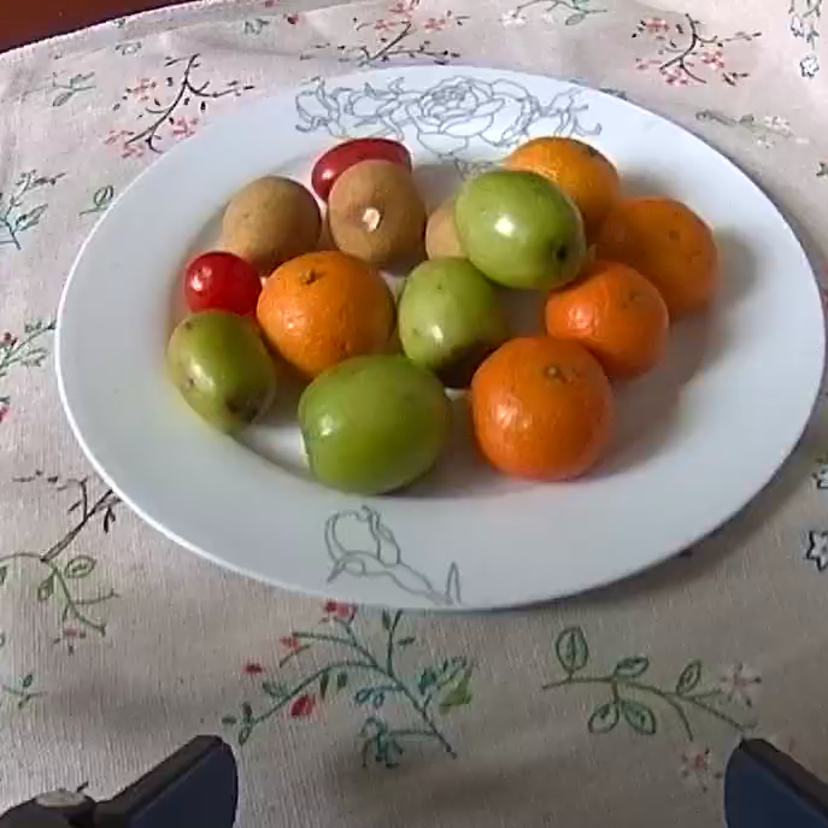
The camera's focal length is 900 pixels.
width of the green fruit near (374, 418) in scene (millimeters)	31
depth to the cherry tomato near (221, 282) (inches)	8
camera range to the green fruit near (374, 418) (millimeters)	181
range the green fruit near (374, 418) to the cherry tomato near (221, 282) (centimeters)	6
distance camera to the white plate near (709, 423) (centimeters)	21
